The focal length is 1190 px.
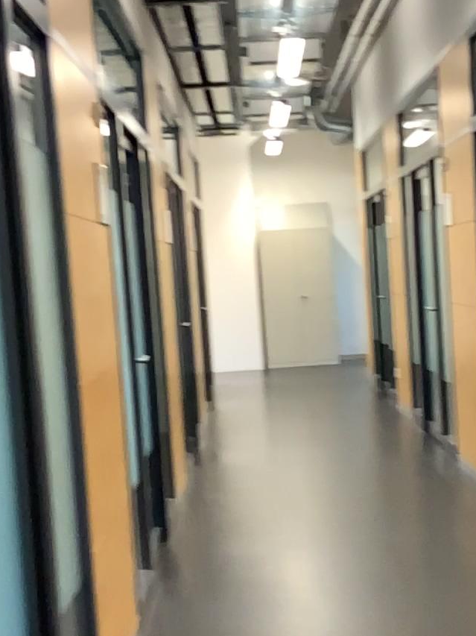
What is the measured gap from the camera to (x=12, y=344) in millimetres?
2682

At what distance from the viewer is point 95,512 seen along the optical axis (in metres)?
3.72

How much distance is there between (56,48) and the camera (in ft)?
11.6

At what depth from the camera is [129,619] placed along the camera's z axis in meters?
4.23

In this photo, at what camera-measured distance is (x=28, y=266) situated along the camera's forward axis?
304 cm
